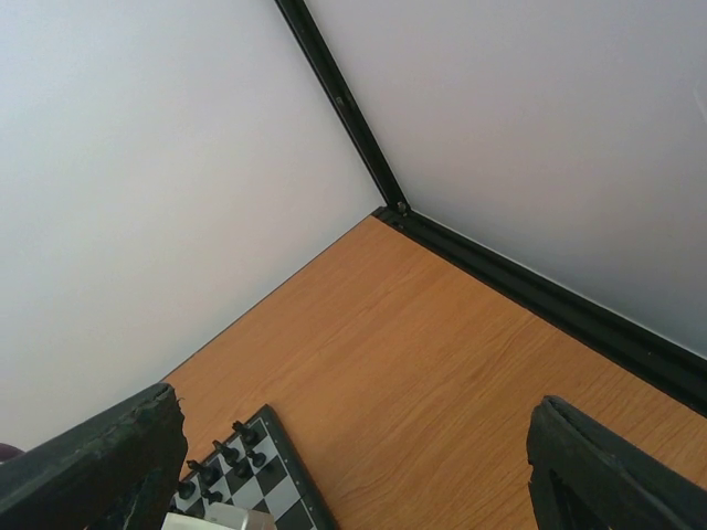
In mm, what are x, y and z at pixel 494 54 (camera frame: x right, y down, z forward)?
(120, -177, 363)

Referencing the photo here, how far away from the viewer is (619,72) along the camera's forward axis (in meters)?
0.28

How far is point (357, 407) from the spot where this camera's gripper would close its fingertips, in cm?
40.2

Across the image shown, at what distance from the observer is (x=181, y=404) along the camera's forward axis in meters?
0.64

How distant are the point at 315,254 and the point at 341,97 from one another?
27.1 cm

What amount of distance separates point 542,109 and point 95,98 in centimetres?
54.0

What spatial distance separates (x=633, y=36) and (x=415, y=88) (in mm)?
276

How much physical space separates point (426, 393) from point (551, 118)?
0.28 meters

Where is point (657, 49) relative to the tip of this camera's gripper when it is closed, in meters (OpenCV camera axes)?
(0.177, -0.158, 0.155)

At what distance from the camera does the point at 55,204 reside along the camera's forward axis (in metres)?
0.58

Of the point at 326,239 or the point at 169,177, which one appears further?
the point at 326,239

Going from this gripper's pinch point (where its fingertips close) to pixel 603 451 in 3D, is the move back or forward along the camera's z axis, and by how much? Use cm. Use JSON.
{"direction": "back", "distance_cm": 2.8}

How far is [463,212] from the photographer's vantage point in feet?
2.04

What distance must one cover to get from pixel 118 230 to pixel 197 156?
0.516 ft

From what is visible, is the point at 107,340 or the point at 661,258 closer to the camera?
the point at 661,258

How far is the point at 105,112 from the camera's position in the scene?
0.57 metres

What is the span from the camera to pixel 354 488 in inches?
16.14

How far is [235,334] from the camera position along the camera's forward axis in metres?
0.70

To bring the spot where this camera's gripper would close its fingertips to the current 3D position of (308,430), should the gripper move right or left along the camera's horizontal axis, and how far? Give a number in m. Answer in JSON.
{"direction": "left", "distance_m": 0.051}

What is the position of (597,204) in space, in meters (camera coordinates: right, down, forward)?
(0.215, -0.051, 0.378)

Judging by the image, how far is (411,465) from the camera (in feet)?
1.31

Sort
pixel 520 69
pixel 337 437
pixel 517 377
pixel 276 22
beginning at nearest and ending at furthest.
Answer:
pixel 520 69 → pixel 517 377 → pixel 337 437 → pixel 276 22

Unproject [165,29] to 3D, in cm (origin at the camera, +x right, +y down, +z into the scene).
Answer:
(-24.8, -30.8, 56.4)

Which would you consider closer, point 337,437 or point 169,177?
point 337,437

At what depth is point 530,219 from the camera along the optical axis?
0.48 meters

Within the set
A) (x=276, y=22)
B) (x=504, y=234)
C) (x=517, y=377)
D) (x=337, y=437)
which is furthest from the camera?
(x=276, y=22)

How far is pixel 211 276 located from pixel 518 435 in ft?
1.72
